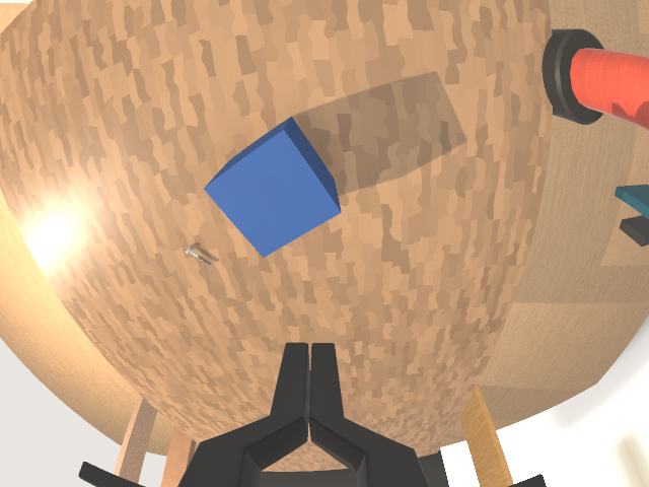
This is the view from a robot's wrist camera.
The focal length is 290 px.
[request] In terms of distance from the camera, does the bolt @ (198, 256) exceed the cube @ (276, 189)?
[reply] Yep
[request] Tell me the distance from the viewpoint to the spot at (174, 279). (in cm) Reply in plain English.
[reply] Its depth is about 26.8 cm.
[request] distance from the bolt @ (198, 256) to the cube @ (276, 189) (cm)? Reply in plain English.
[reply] Somewhere around 13.0 cm.
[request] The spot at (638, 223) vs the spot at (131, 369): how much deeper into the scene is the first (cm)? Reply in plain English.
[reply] Estimated 90.2 cm.
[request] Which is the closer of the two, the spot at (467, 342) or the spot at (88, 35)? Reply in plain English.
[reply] Closer: the spot at (88, 35)
